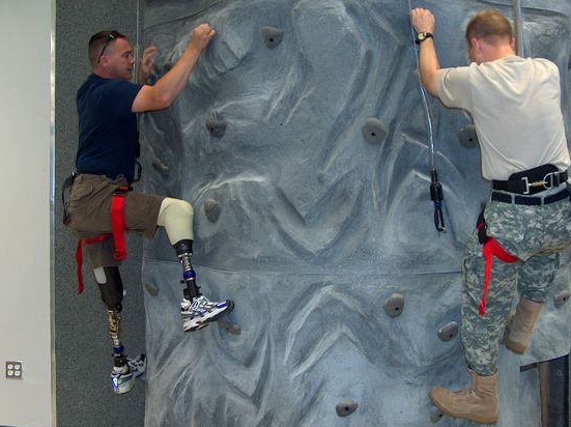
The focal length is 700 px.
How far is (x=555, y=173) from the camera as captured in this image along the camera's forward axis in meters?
2.35

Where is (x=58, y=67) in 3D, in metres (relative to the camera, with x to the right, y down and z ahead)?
(-1.32, -0.84, 4.01)

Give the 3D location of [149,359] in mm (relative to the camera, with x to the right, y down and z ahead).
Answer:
(-618, 663, 3157)

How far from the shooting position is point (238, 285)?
2674 mm

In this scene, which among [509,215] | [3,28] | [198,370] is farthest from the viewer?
[3,28]

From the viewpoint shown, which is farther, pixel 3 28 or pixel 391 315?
pixel 3 28

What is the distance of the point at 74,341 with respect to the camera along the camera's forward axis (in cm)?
406

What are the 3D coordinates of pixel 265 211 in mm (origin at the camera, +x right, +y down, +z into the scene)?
(-75, -6, 2636)

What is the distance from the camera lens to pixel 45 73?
4.03 metres

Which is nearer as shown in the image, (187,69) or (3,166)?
(187,69)

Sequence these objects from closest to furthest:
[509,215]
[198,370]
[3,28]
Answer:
[509,215] → [198,370] → [3,28]

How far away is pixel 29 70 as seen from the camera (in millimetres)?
4039

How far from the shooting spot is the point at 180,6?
2.92 metres

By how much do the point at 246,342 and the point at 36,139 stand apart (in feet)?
6.94

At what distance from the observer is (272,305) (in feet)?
8.60

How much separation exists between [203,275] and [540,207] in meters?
1.29

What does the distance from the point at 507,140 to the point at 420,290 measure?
631mm

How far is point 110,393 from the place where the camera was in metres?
4.06

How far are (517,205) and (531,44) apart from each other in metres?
0.78

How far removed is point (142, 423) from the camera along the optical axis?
13.2 ft

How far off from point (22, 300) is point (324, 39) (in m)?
2.57

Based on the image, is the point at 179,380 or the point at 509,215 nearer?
the point at 509,215

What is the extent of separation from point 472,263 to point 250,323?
0.85 metres
